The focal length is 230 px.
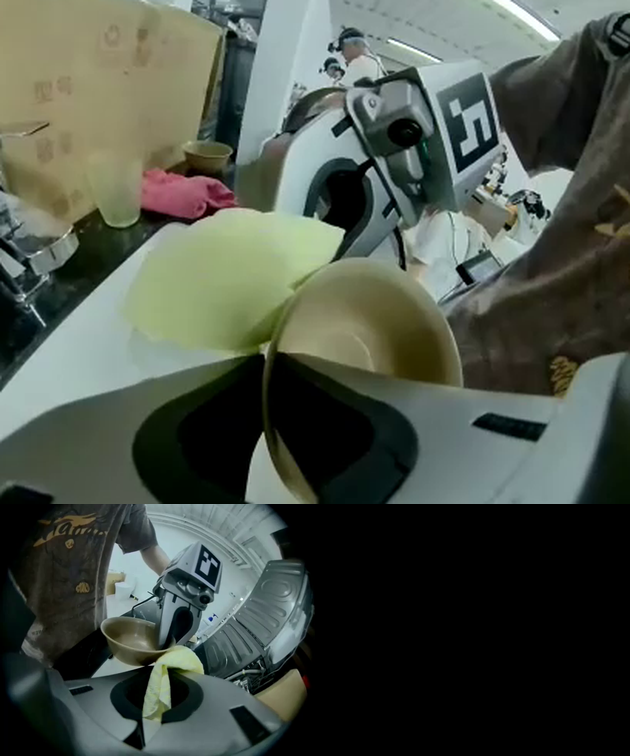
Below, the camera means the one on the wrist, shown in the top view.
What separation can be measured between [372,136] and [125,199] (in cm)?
31.1

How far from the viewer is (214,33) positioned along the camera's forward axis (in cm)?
36.7

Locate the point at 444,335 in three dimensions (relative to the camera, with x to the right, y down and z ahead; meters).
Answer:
(0.086, 0.055, 0.146)

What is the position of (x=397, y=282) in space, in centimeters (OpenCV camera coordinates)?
(4.9, 1.9, 14.0)

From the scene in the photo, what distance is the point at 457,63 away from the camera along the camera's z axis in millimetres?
108

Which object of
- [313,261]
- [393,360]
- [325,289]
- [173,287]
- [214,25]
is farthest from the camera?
[214,25]

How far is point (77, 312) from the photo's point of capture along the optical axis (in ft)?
0.54

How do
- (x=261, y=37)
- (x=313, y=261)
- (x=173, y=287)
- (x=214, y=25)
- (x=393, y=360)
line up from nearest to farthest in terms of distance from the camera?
1. (x=173, y=287)
2. (x=313, y=261)
3. (x=393, y=360)
4. (x=214, y=25)
5. (x=261, y=37)

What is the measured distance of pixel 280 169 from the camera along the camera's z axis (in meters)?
0.10

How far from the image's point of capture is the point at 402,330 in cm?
14.8

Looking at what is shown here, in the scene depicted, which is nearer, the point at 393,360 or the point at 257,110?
the point at 393,360

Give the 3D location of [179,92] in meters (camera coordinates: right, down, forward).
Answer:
(-0.274, -0.335, 0.369)

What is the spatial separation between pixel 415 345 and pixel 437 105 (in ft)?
0.48

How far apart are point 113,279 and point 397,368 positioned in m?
0.30

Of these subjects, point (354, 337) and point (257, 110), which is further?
point (257, 110)

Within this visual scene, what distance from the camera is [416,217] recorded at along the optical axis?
0.539ft

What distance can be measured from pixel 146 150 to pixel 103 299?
1.042ft

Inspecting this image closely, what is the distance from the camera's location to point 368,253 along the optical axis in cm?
15.5

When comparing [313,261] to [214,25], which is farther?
[214,25]

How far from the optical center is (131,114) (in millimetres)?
272

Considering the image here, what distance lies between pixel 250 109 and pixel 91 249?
138.4 centimetres

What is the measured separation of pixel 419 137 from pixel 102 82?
15.07 inches

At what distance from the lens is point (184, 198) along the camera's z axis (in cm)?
30.2
